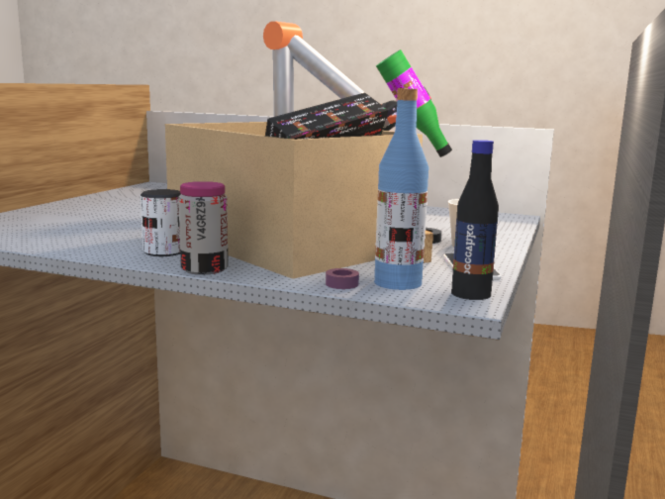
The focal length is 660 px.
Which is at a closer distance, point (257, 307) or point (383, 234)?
point (383, 234)

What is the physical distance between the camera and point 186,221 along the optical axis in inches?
41.36

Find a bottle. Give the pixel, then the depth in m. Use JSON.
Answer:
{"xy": [476, 229], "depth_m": 0.953}

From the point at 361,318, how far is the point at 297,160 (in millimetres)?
261

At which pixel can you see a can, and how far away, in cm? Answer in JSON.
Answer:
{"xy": [160, 222], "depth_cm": 115.7}

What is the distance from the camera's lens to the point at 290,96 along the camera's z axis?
1573 mm

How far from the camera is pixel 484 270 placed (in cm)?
96.9

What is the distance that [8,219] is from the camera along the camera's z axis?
1.449 m

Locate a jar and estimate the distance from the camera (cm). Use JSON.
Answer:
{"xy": [203, 228], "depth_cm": 104.8}

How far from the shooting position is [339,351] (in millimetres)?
1920

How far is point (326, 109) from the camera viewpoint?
1110 mm

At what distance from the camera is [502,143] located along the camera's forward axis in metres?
1.631

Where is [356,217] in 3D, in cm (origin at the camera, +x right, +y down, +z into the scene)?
(4.1, -5.5, 113.2)

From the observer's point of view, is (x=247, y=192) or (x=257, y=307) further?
(x=257, y=307)

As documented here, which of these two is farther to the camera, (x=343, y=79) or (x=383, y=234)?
(x=343, y=79)

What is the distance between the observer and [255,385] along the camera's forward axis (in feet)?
6.725

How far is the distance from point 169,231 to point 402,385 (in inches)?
37.51

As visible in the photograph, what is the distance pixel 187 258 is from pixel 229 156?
0.656 feet

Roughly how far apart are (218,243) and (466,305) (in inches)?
15.87

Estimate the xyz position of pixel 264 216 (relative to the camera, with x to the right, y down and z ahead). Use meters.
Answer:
(-0.112, -0.055, 1.094)
